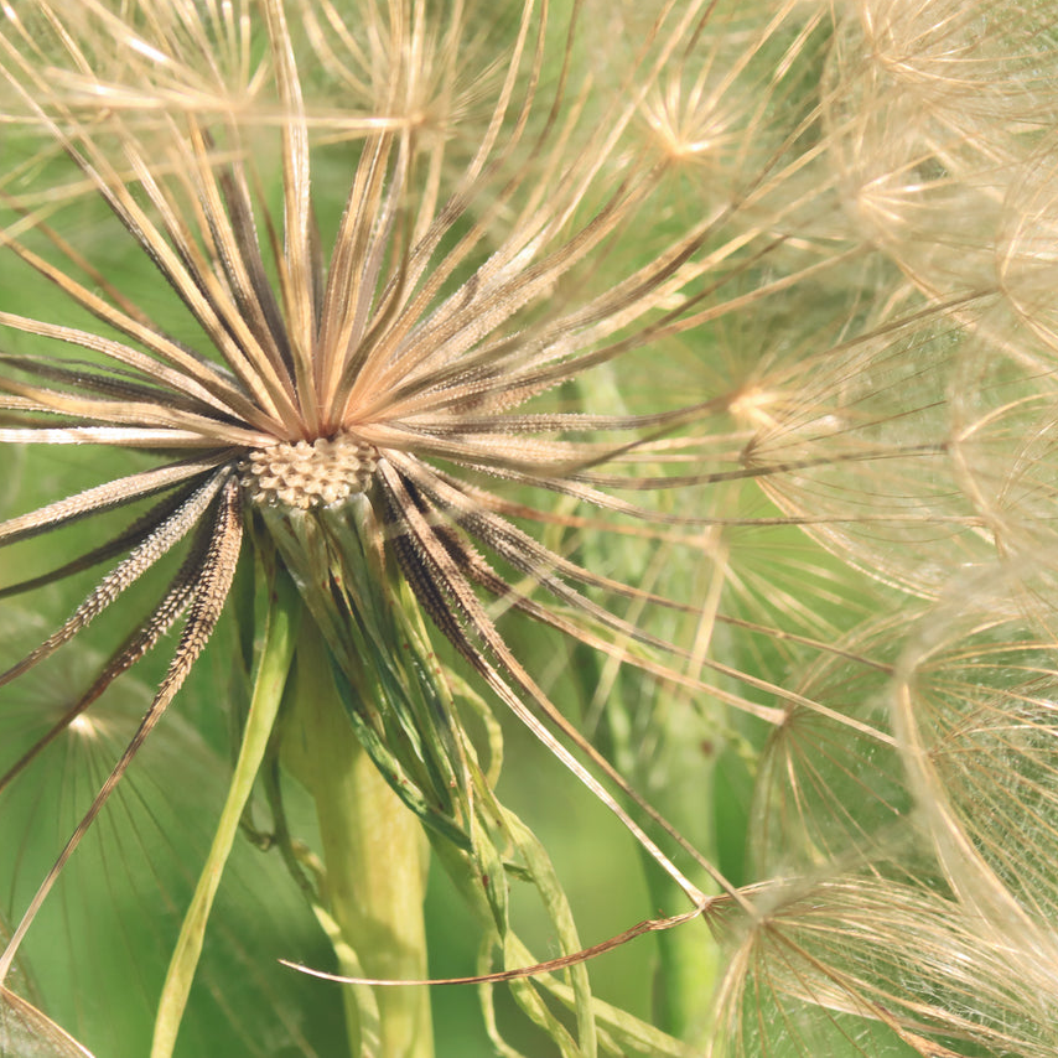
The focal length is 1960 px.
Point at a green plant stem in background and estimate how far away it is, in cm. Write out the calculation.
Location: (696, 815)
Opposite edges: (678, 696), (685, 1037)
Apparent span = sqrt((685 - 678)**2 + (1037 - 696)**2) = 341 px
True span ~ 1.9 cm
Distance = focal length * true span / apparent span = 1960 * 1.9 / 341 = 10.9 cm
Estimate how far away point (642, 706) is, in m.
0.109
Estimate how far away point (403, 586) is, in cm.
9.5
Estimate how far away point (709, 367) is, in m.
0.096
